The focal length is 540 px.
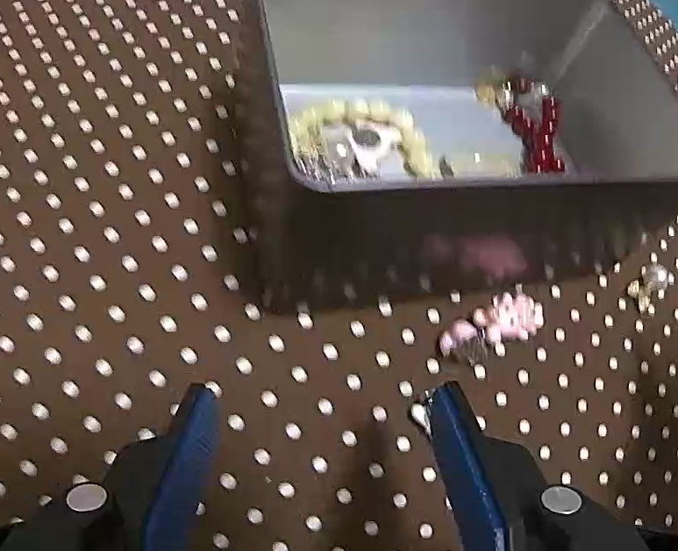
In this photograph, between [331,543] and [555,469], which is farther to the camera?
[555,469]

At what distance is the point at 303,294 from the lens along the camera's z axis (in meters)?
0.154

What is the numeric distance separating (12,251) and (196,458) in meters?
0.107

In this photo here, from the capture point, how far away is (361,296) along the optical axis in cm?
16.5

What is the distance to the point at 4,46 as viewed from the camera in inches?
7.54

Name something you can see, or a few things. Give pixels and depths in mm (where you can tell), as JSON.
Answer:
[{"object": "yellow bead bracelet", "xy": [357, 133]}, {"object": "pink hair clip", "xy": [493, 326], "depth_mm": 174}, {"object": "pearl-and-gold earring", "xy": [651, 282], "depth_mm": 198}, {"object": "grey metal box", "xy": [488, 217], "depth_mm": 131}, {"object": "round brown polka-dot table", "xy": [19, 243], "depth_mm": 157}]

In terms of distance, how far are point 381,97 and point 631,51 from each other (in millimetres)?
104

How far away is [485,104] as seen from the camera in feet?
0.736

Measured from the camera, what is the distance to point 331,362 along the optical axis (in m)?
0.164

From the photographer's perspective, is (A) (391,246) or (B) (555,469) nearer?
(A) (391,246)

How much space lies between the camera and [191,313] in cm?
16.1

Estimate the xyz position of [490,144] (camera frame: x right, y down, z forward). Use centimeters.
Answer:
(6.3, -5.4, 21.4)

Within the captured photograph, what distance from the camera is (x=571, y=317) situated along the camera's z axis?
19.1 centimetres

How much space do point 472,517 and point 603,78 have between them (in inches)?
7.20

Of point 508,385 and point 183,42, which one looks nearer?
point 508,385

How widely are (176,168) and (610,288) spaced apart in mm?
173

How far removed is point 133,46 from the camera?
0.669 feet

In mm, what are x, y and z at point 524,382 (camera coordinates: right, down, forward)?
(63, 37, 175)
